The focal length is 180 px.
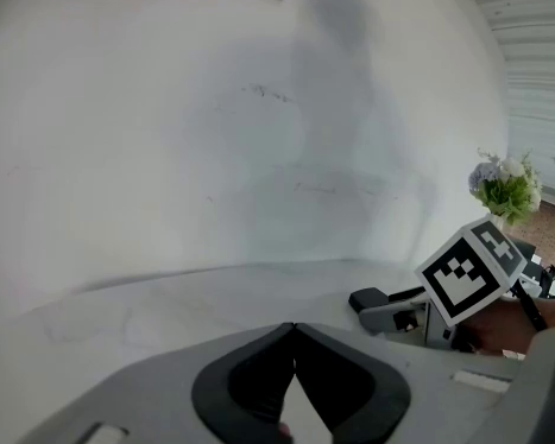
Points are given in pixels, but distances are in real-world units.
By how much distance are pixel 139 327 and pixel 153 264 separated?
14.4 centimetres

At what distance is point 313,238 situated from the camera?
1.236 ft

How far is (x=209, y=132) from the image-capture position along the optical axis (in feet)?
0.868

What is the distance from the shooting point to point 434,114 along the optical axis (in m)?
0.391

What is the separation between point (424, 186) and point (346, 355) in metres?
0.609

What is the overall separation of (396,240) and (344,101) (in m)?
0.410

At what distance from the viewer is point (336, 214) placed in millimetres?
379

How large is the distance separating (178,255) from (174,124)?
21.9 cm

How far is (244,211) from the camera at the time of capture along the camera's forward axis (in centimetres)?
31.7

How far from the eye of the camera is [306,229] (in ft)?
1.200

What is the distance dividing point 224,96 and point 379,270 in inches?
19.05

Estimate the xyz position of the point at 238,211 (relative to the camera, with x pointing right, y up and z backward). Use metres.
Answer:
(-0.069, 0.018, -0.313)

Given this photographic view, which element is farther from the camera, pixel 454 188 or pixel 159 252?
pixel 454 188

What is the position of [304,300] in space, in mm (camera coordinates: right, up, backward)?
(41, -123, -258)

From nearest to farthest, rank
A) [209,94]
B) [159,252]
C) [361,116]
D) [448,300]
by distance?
1. [448,300]
2. [209,94]
3. [159,252]
4. [361,116]

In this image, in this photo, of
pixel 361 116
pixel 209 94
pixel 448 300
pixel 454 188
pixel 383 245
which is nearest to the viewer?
pixel 448 300

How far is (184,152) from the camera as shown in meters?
0.262

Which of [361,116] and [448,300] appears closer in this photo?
[448,300]

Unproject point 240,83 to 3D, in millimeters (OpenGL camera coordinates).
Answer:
(-63, 226, -255)

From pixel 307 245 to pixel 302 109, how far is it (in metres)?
0.267

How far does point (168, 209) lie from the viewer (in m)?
0.276

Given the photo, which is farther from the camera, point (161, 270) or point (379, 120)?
point (379, 120)

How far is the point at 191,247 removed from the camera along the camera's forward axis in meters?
0.304
